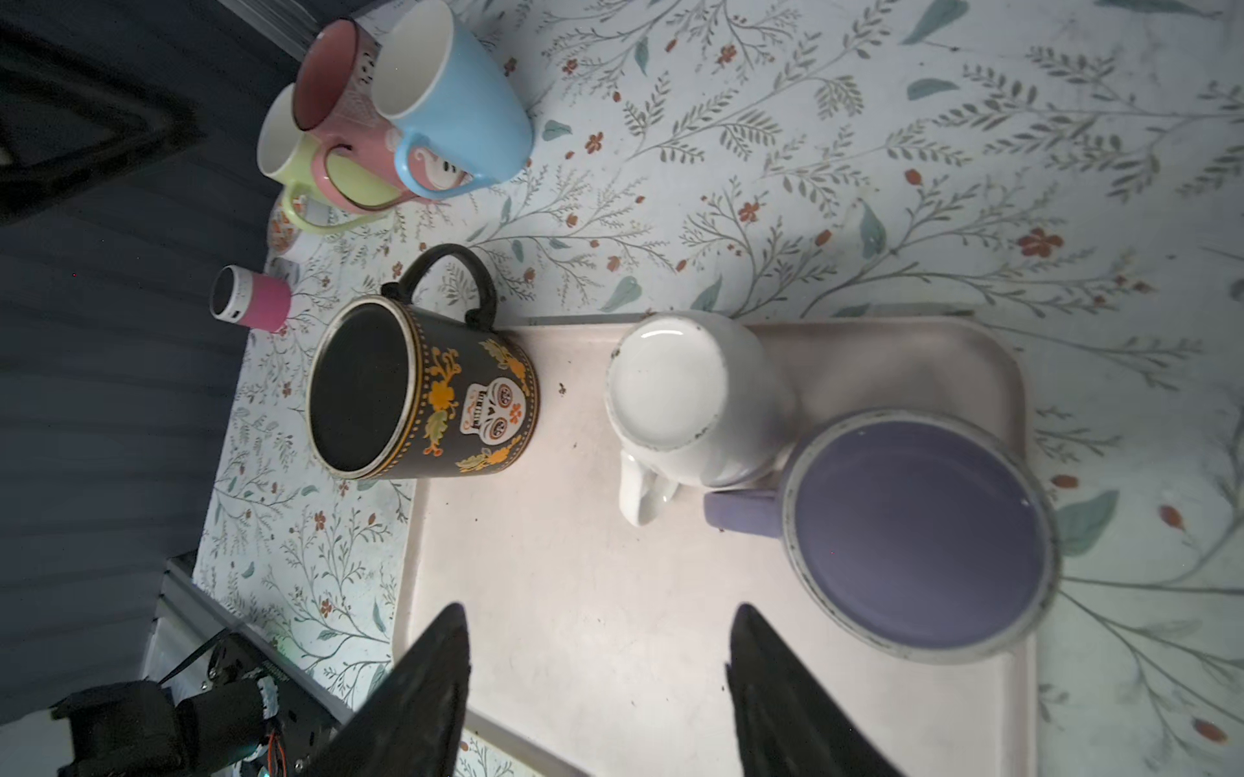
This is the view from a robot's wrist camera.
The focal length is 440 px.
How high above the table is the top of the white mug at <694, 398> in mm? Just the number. 107
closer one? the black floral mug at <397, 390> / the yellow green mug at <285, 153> black floral mug
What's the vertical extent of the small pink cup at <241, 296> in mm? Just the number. 57
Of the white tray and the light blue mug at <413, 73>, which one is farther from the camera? light blue mug
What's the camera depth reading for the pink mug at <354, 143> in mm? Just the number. 341
